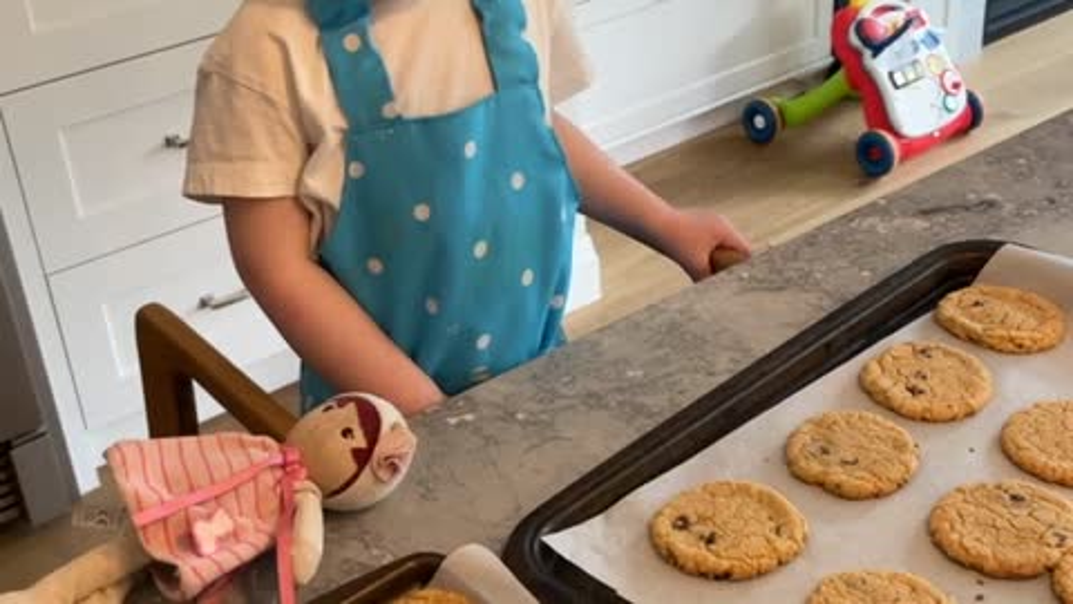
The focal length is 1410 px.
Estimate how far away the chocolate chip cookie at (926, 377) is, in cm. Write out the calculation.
Edge pixels: (863, 364), (988, 401)
Real size ≈ 6.8 cm
Apparent size = √((988 - 863)² + (401 - 364)²) = 130 px
Depth = focal length · real size / apparent size = 1410 · 6.8 / 130 = 73.8 cm
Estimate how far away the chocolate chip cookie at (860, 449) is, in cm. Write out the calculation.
Edge pixels: (784, 452), (920, 452)
Real size ≈ 6.7 cm
Apparent size = 920 - 784 = 136 px
Depth = focal length · real size / apparent size = 1410 · 6.7 / 136 = 69.5 cm
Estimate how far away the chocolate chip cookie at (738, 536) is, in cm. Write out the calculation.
Edge pixels: (649, 530), (808, 530)
Real size ≈ 7.3 cm
Apparent size = 808 - 649 = 159 px
Depth = focal length · real size / apparent size = 1410 · 7.3 / 159 = 64.7 cm
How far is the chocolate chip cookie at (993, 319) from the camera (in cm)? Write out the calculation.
Edge pixels: (937, 304), (1066, 333)
Real size ≈ 7.3 cm
Apparent size = √((1066 - 937)² + (333 - 304)²) = 132 px
Depth = focal length · real size / apparent size = 1410 · 7.3 / 132 = 78.0 cm
